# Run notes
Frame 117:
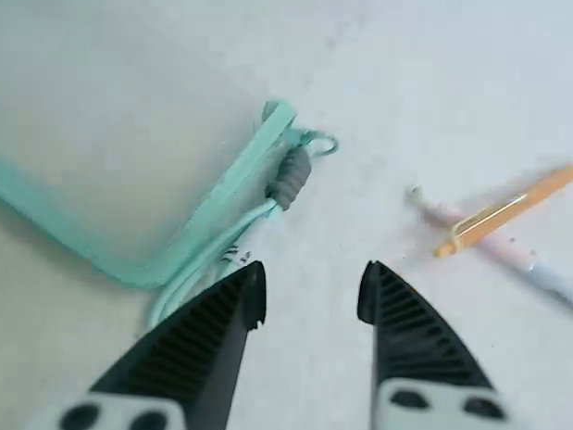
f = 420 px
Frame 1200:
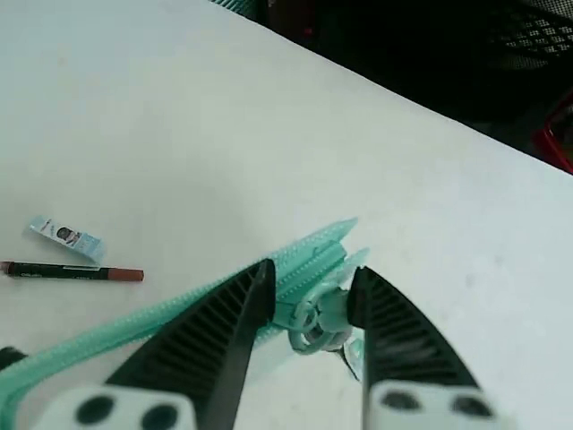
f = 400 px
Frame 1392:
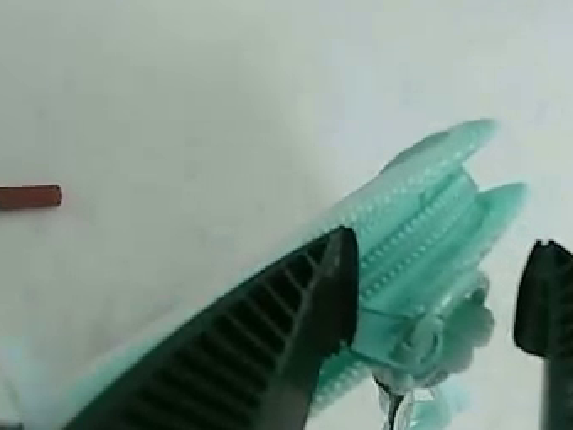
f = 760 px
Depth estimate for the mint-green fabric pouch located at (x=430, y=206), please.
156 millimetres.
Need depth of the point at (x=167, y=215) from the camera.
312 millimetres.
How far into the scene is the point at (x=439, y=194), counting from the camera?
157 millimetres.
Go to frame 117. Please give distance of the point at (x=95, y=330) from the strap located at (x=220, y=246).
75 millimetres.
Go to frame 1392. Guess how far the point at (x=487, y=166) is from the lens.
301 millimetres.
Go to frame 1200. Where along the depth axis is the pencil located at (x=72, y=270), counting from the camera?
296 millimetres.
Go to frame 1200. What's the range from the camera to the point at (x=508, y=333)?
322 millimetres.
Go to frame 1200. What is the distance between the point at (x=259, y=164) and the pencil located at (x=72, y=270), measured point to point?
163 millimetres.
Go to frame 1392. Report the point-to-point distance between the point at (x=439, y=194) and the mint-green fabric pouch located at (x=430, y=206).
3 millimetres.
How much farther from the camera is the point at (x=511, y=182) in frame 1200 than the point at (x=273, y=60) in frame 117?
92 millimetres.
